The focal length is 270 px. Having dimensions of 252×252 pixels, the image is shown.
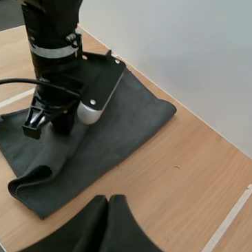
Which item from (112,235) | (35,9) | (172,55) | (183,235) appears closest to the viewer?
(112,235)

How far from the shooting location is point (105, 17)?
666 millimetres

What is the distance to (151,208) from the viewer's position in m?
0.436

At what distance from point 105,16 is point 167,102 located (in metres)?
0.272

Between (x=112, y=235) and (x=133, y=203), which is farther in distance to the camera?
(x=133, y=203)

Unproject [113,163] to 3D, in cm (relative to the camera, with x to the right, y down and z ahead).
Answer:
(-2.2, 6.7, 47.3)

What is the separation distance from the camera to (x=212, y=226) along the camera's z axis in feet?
1.424

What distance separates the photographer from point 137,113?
0.572 m

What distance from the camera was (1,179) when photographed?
42.3 cm

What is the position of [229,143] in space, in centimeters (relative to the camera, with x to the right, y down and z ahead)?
(22.4, 3.8, 56.6)

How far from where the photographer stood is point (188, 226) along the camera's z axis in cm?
42.8

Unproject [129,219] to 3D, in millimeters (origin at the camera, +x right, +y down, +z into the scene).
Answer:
(1, 32, 91)

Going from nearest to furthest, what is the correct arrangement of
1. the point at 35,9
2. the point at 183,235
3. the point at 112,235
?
the point at 112,235, the point at 35,9, the point at 183,235

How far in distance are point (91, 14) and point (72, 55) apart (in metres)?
0.410

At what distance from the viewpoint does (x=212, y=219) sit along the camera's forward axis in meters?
0.442

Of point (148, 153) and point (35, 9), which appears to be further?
point (148, 153)

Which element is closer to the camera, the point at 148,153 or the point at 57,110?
the point at 57,110

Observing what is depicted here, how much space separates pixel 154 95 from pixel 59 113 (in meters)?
0.294

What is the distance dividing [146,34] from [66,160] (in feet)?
1.088

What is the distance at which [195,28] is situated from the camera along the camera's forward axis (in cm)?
50.2

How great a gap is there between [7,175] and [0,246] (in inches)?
4.31

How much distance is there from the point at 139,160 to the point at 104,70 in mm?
196

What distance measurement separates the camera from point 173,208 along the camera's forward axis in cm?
44.3
